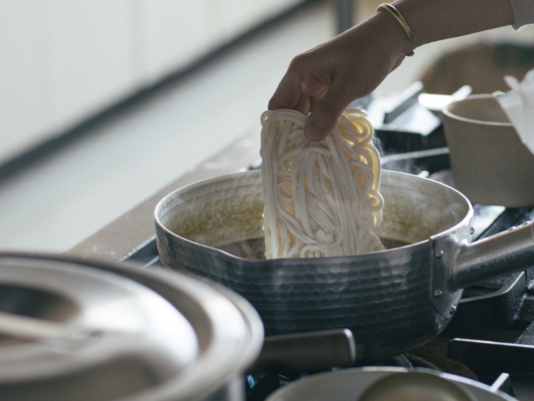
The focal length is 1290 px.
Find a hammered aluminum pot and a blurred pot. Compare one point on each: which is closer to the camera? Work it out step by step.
Hammered aluminum pot: pixel (366, 279), depth ~ 80.4 cm
Blurred pot: pixel (491, 156), depth ~ 111.3 cm
Compare the depths: 80.4 < 111.3
Answer: hammered aluminum pot
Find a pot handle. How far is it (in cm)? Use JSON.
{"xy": [523, 247], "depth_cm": 85.4}
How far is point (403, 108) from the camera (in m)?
1.429
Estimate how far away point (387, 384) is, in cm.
71.6
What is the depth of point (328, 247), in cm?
93.8
